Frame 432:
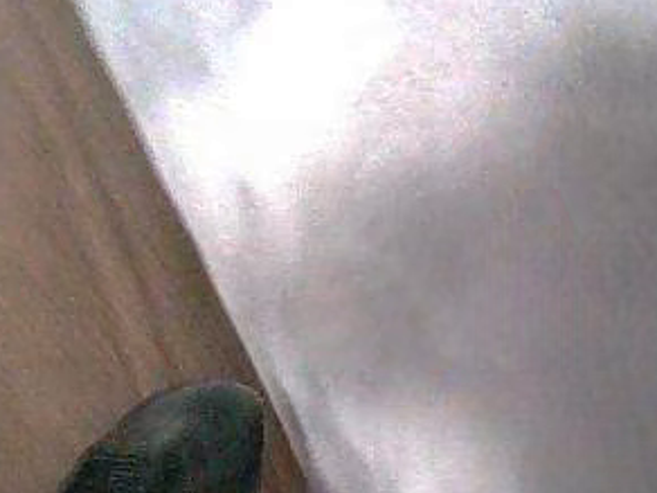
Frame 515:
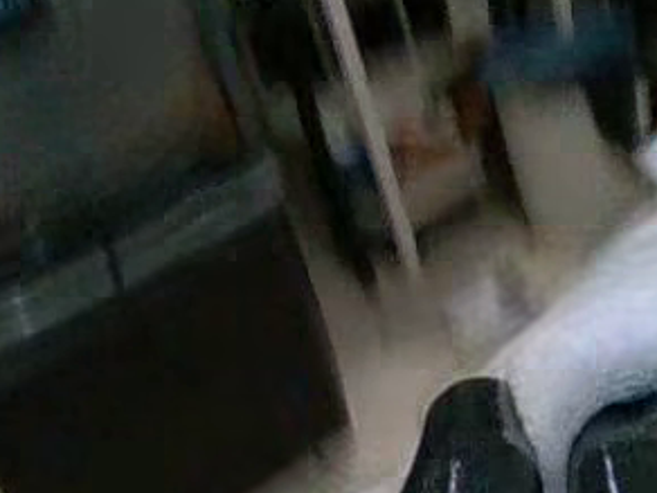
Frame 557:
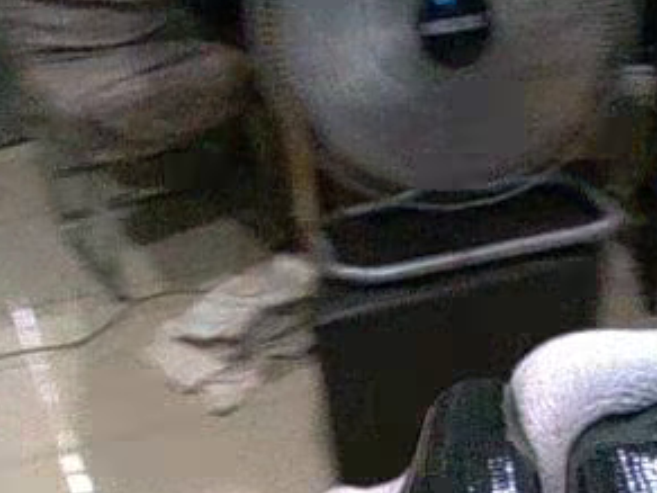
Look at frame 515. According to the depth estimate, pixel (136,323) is 913 mm from the camera.
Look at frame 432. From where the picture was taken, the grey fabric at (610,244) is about 82 mm away.
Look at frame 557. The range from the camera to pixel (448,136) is 1089 mm.
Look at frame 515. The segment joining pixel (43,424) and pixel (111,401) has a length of 63 mm.
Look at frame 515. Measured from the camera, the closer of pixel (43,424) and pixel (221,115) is pixel (43,424).
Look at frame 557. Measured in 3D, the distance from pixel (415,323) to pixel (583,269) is 218 mm.
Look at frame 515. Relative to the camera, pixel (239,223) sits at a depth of 970 mm.
